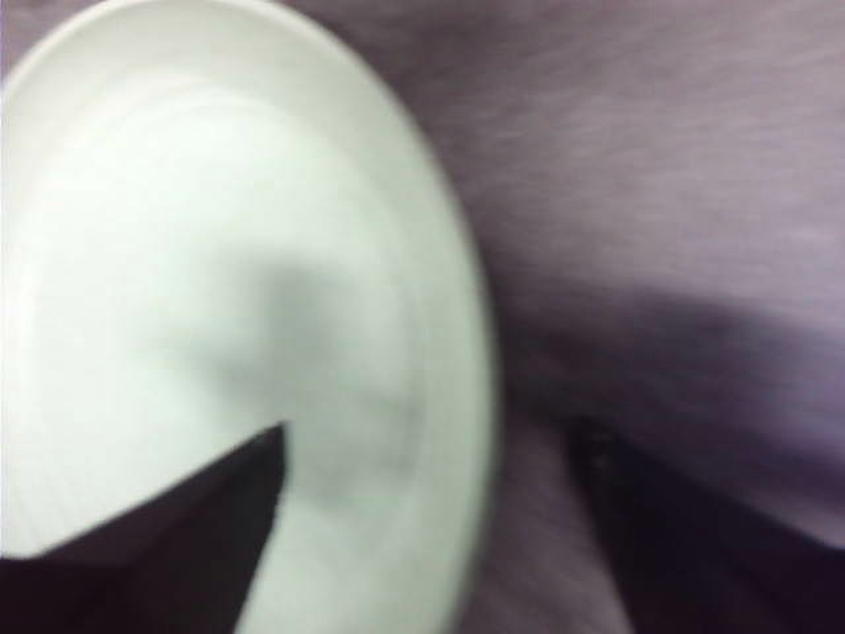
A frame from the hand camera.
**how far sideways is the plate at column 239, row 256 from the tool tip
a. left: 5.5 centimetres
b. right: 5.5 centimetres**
a

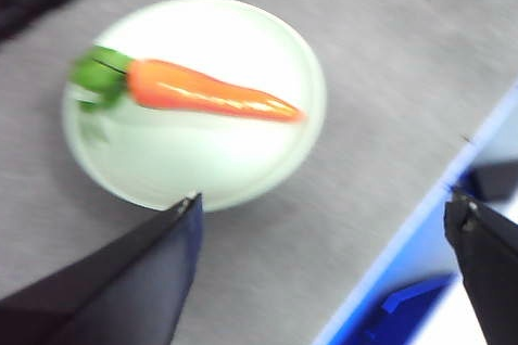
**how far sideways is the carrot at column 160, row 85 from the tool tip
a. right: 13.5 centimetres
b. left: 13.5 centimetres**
b

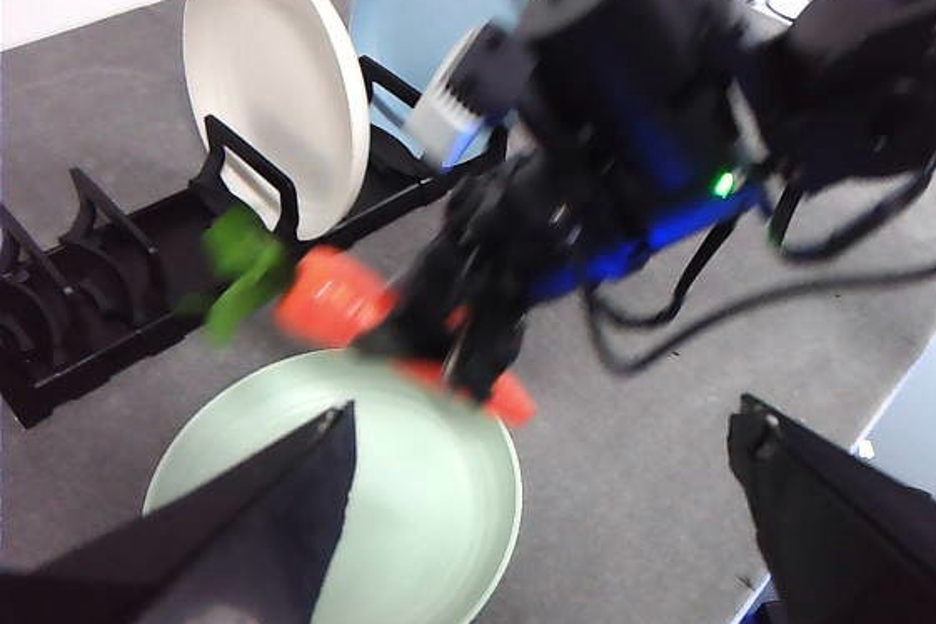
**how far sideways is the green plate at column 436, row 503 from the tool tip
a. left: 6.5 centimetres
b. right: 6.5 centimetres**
a

